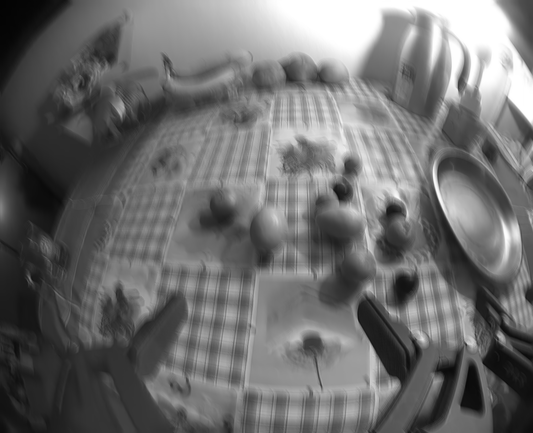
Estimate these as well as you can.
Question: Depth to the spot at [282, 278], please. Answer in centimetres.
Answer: 20.3 cm

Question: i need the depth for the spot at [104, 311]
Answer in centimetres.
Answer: 20.1 cm

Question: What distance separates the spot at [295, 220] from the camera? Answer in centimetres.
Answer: 23.1 cm

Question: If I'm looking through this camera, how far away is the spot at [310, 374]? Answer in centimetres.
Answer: 15.2 cm

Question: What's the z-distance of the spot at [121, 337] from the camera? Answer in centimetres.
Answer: 6.1 cm

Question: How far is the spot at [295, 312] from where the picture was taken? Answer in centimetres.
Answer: 18.5 cm

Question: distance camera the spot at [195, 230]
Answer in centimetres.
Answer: 24.1 cm

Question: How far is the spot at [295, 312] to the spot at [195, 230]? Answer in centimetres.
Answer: 15.1 cm

